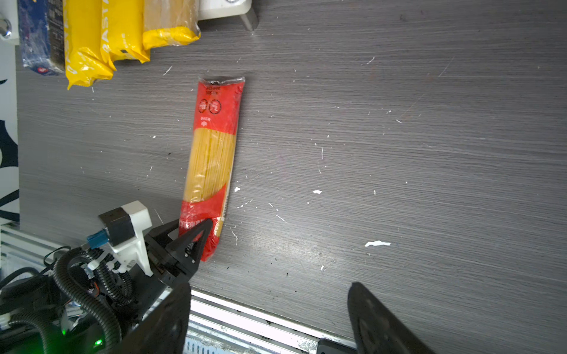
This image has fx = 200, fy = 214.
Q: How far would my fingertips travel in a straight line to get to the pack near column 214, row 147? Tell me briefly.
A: Approximately 0.250 m.
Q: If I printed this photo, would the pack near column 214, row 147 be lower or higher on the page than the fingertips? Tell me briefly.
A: The pack near column 214, row 147 is higher in the photo.
